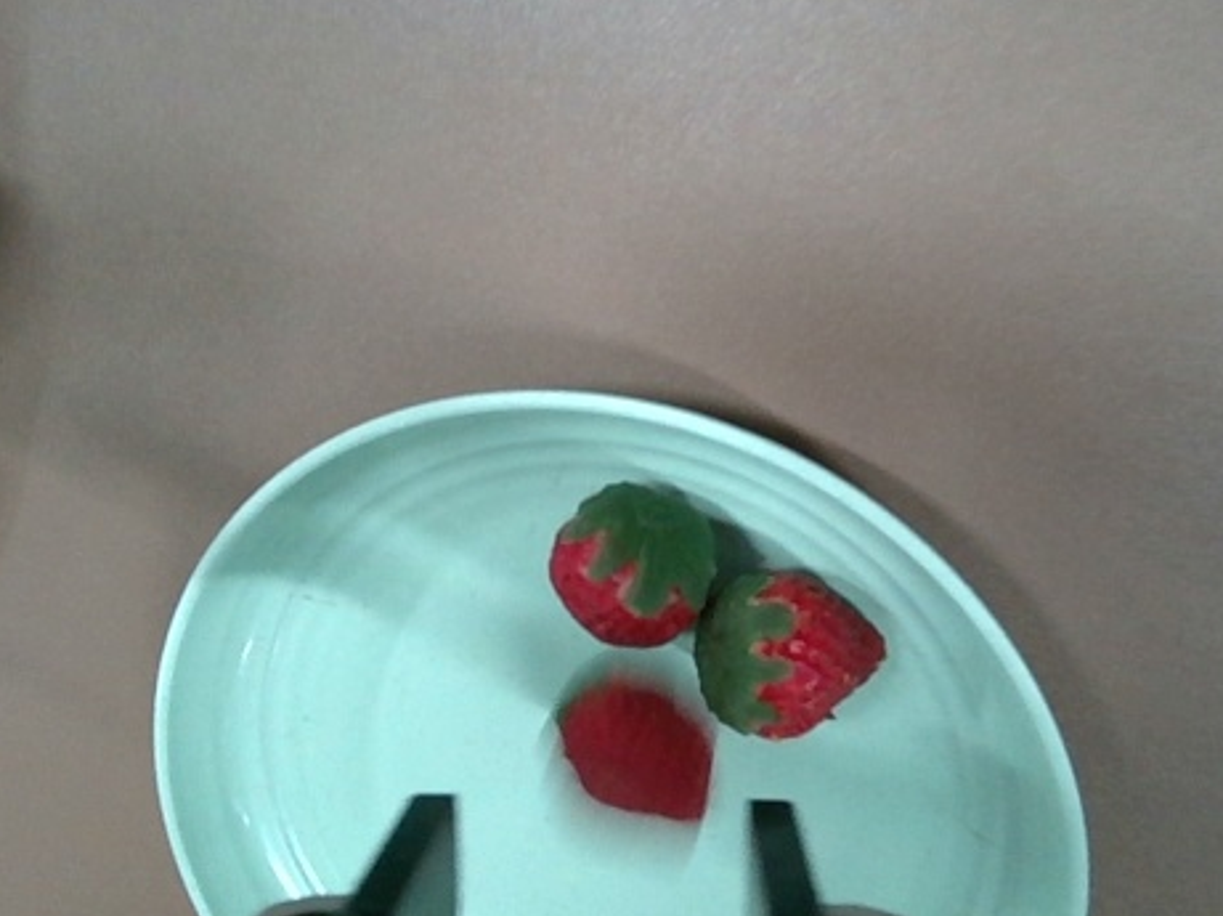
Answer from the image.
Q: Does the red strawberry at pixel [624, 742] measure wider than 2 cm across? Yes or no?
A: yes
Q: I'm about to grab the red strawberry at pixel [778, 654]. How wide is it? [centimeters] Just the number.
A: 3.1
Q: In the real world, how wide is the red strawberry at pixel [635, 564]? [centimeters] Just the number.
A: 2.9
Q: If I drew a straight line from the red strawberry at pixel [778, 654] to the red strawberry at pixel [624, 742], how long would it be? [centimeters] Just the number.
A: 4.4
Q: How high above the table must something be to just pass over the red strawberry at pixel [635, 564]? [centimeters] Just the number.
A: 3.3
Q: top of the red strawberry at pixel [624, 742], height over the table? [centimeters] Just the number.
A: 2.1
